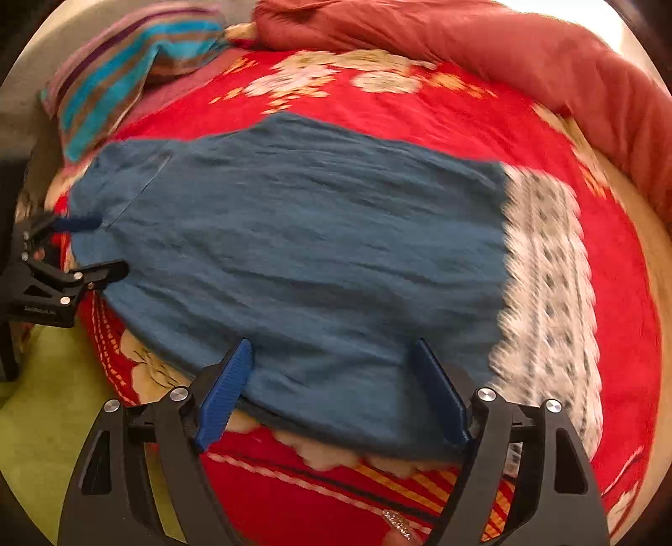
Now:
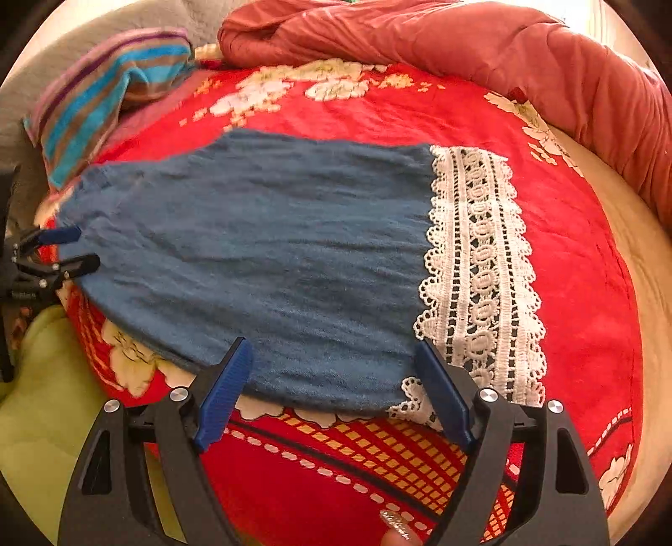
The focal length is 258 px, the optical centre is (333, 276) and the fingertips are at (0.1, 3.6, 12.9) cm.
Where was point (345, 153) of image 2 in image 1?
[415, 159]
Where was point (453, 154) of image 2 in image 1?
[526, 179]
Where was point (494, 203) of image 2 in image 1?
[566, 240]
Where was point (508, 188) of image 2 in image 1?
[576, 225]
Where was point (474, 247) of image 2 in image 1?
[550, 288]
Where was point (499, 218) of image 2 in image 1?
[571, 258]
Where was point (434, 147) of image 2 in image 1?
[504, 166]
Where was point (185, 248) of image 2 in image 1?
[230, 257]
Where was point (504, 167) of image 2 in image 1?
[573, 202]
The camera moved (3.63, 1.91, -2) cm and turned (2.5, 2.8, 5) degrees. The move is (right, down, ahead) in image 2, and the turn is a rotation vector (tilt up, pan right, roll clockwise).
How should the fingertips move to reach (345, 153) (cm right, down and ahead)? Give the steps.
Same point in image 1: (415, 159)
Lens distortion: too large to triangulate
Depth by eye ≈ 20.5 cm
Right of the camera ≈ 1.0 cm
Down from the camera ≈ -10.6 cm
Offset = (right, down, depth) - fingertips = (1.0, -10.6, 20.5) - (0.1, 3.6, 12.9) = (0.9, -14.2, 7.6) cm
Between the fingers? no
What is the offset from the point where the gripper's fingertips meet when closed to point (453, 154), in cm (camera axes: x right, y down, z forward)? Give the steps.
Same point in image 1: (526, 179)
Lens distortion: too large to triangulate
Depth by eye ≈ 18.1 cm
Right of the camera ≈ 10.0 cm
Down from the camera ≈ -10.1 cm
Offset = (right, down, depth) - fingertips = (10.0, -10.1, 18.1) - (0.1, 3.6, 12.9) = (9.9, -13.7, 5.2) cm
Between the fingers? no
